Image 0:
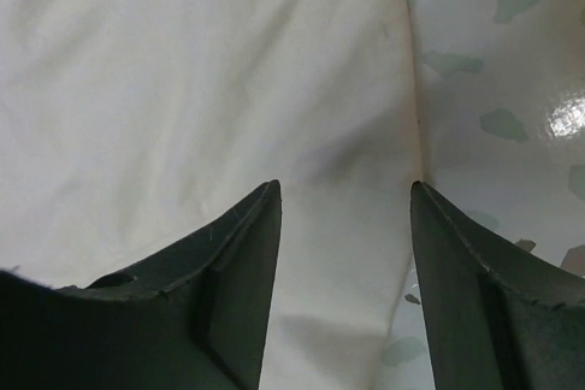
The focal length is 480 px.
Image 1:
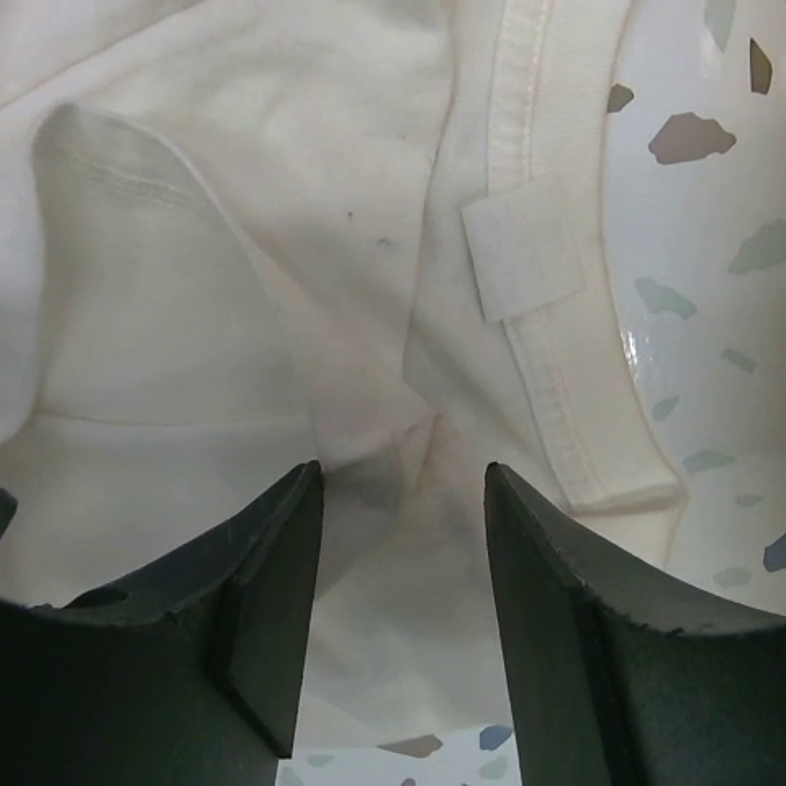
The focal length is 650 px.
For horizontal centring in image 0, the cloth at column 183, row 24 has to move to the right.
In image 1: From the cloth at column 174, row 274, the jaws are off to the right as seen in the photo.
